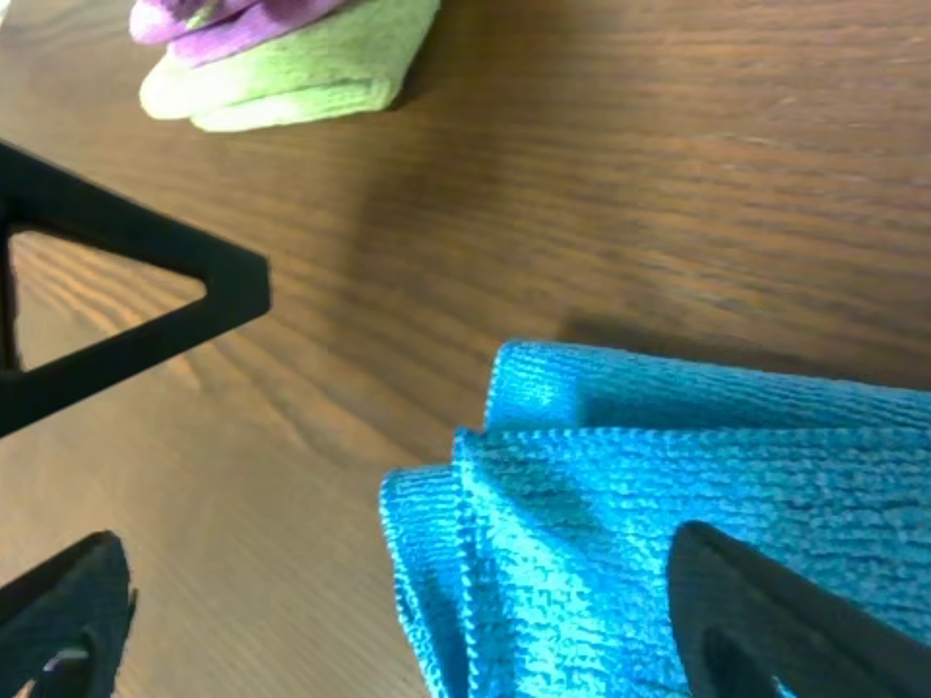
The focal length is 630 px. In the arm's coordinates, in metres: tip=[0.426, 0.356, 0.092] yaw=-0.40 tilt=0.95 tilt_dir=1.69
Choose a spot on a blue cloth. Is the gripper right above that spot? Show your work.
Blue cloth: pixel (848, 474)
Going straight down, the gripper lands at: (513, 578)
Gap right in the picture ≈ 0.061 m
Gap up in the picture ≈ 0.018 m
Picture right, in the arm's axes = (cos(yaw), sin(yaw)) = (cos(-0.40), sin(-0.40)) = (0.921, -0.389)
Picture up, in the arm's axes = (-sin(yaw), cos(yaw)) = (0.389, 0.921)
Move = gap right * picture right + gap up * picture up = 0.061 * (0.921, -0.389) + 0.018 * (0.389, 0.921) = (0.063, -0.007) m
Target = tip + move = (0.426, 0.356) + (0.063, -0.007) = (0.489, 0.349) m
Distance to move = sqrt(0.063^2 + (-0.007)^2) = 0.063 m
Lined up (within 0.02 m)? 0.063 >= 0.02, so no
